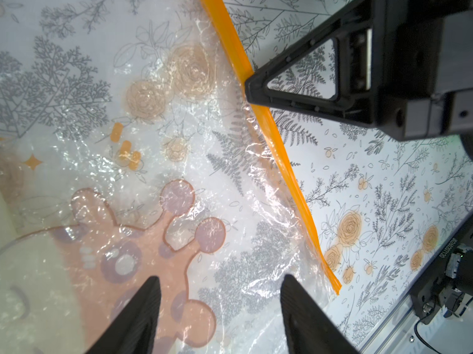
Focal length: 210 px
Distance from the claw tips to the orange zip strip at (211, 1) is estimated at 7.1 in.
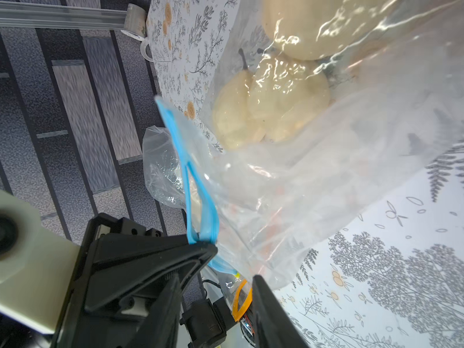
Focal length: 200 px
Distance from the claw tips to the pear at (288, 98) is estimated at 6.1 in.
